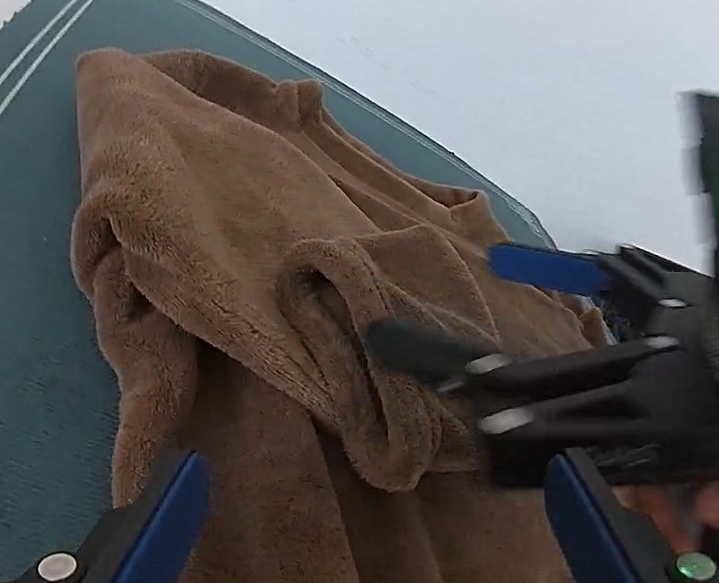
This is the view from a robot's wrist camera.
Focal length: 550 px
Can you tell how far the surface at (168,58) is from the camera?
A. 7.0 cm B. 32.8 cm C. 19.6 cm D. 11.7 cm
B.

So how far away from us is the surface at (127,208) in this picture?
A. 33.9 cm B. 19.8 cm C. 11.5 cm
B.

Distance from camera: which is greater, the surface at (434,118) or the surface at (55,364)?
A. the surface at (55,364) B. the surface at (434,118)
B.

What's the distance from my viewpoint to the surface at (548,571)?
A. 14.7 cm B. 27.1 cm
B.

Which of these is closer to the viewer: the surface at (64,227) or the surface at (312,565)?
A. the surface at (64,227) B. the surface at (312,565)
B.

Give an estimate of the distance between the surface at (548,571) and the surface at (55,364).
A. 27.3 cm B. 70.4 cm C. 43.8 cm
A.

